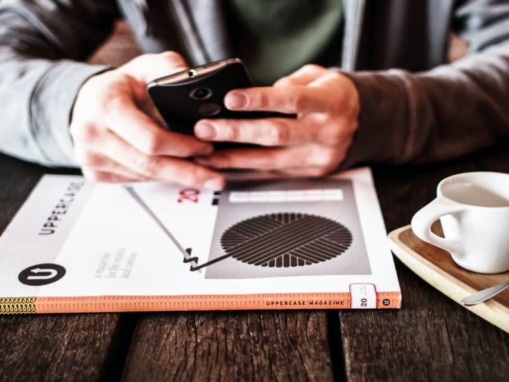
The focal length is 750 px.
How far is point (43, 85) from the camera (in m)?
0.627
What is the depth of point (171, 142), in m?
0.564
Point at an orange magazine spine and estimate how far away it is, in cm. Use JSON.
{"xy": [169, 302], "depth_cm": 45.4}
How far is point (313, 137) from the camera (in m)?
0.584
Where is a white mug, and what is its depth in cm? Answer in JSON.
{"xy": [474, 220], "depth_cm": 43.9}
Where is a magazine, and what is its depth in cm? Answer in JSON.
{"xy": [189, 247], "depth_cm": 50.4}
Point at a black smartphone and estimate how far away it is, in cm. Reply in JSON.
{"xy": [201, 94], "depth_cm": 53.5}
